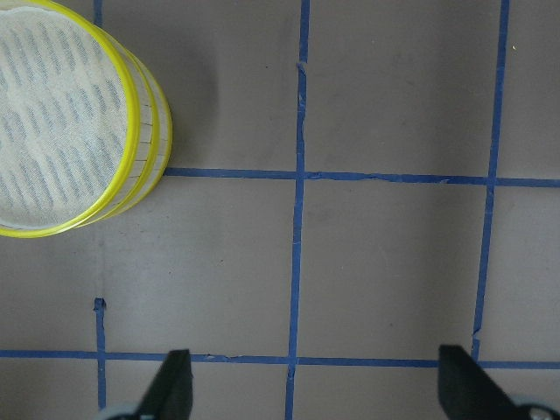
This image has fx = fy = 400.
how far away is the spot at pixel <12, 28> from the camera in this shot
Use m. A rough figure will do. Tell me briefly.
0.38m.

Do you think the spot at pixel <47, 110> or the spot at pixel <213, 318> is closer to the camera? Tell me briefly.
Closer: the spot at pixel <47, 110>

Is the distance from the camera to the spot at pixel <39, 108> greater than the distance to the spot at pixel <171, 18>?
no

